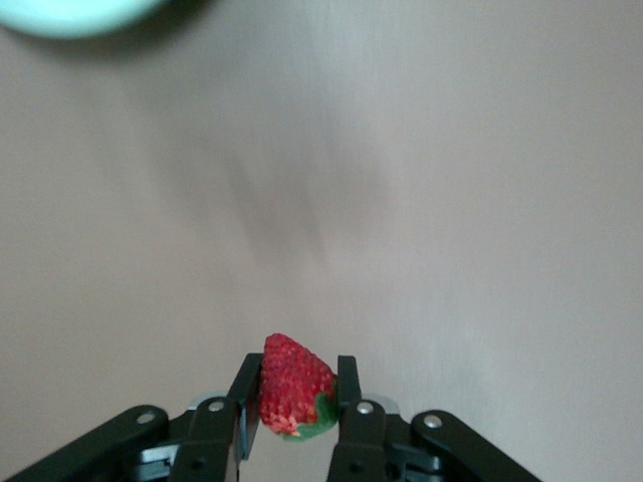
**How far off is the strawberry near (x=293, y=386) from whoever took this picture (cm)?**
Looks like 13.2 centimetres.

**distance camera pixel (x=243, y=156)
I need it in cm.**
Roughly 24.2 centimetres.

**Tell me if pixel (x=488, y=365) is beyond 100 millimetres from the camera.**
Yes.

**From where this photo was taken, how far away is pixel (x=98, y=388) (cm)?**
Around 27.5 centimetres.

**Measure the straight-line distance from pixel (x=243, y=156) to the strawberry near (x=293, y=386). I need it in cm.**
Around 15.6 centimetres.

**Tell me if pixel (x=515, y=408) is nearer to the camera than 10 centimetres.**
No.

